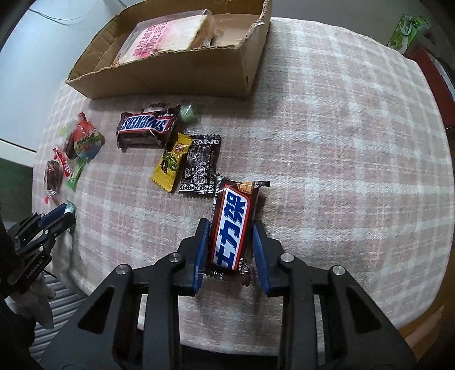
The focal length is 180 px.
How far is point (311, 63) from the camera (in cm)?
14.1
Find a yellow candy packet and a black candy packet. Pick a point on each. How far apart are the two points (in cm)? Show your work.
Yellow candy packet: pixel (165, 174), depth ≈ 14.1 cm
Black candy packet: pixel (198, 175), depth ≈ 13.3 cm
Offset in the image plane ≈ 3.0 cm
Depth offset = 14.1 - 13.3 = 0.8 cm
Total distance = √(offset in the image plane² + depth offset²) = √(3.0² + 0.8²) = 3.1 cm
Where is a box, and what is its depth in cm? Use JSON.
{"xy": [223, 68], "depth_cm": 10.7}
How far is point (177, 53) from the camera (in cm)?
9.2
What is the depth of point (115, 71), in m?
0.11
